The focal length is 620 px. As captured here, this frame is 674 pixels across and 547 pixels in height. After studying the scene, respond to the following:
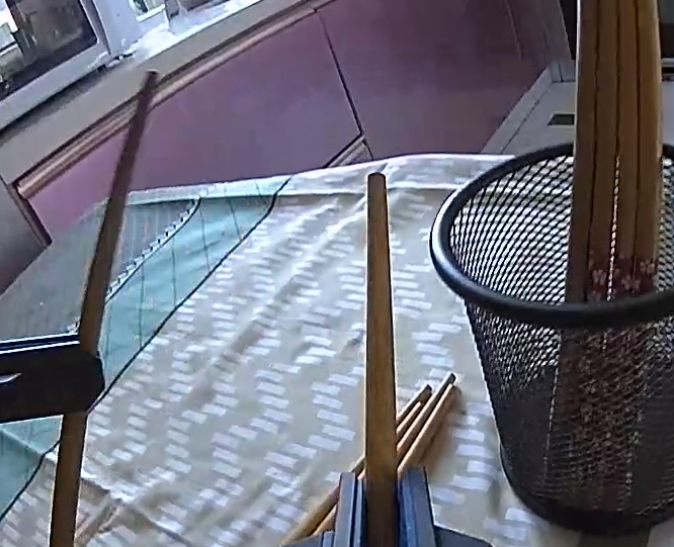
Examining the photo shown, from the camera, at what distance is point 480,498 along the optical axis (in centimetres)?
20.8

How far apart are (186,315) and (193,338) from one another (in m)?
0.03

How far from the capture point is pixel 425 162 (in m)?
0.42

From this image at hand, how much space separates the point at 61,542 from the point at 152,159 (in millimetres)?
861

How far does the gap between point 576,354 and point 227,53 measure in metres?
1.03

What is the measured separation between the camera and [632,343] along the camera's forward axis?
0.434ft

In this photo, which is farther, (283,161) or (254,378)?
(283,161)

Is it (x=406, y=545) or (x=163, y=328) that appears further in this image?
(x=163, y=328)

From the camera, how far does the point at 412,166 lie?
0.42 m

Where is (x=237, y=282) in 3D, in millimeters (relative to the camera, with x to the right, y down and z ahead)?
(-63, 5, 393)

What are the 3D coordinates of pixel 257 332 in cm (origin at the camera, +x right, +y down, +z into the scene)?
(-4.4, 3.2, 34.1)

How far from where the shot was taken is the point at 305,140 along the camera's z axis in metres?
1.23

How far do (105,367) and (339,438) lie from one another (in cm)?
18.5

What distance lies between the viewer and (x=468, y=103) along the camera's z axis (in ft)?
6.01

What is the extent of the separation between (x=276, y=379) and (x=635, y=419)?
19.1cm

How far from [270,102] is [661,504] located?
1.08 m

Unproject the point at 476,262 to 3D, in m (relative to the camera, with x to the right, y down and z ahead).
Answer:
(0.042, -0.004, 0.187)

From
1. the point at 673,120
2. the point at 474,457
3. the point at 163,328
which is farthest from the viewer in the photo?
the point at 673,120

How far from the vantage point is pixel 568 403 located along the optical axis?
0.15 m

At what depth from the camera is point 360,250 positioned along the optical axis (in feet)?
1.23

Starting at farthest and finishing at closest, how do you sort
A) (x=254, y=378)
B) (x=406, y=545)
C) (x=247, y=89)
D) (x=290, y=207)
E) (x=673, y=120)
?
(x=673, y=120)
(x=247, y=89)
(x=290, y=207)
(x=254, y=378)
(x=406, y=545)

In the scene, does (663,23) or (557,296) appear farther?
(663,23)

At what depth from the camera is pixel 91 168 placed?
2.784 feet
